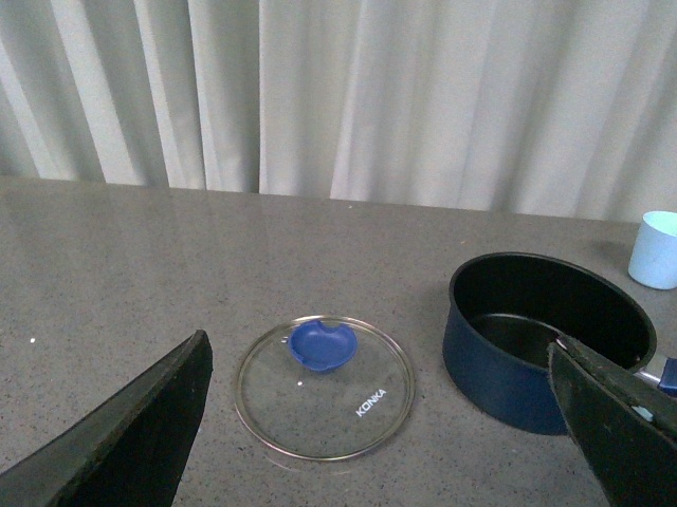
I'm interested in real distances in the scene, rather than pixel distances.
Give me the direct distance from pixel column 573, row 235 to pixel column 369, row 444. ~50.8 cm
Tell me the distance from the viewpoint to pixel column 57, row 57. ~71.2 cm
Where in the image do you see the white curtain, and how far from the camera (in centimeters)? column 339, row 95, 66.8 cm
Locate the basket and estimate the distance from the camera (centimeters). not visible
